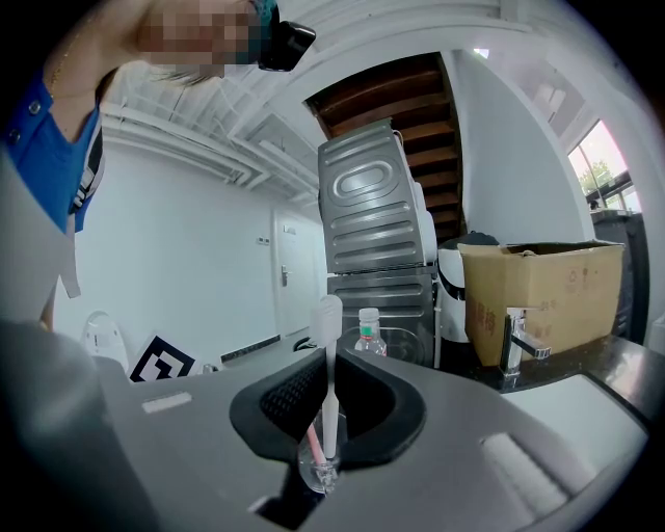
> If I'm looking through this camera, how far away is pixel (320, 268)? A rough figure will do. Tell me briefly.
Somewhere near 327 centimetres.
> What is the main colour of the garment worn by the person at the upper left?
Blue
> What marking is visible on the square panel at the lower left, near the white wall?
A blocky black-and-white geometric pattern
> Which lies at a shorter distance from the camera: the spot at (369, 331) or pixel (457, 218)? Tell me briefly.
The spot at (369, 331), I think.
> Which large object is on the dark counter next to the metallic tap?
A cardboard box
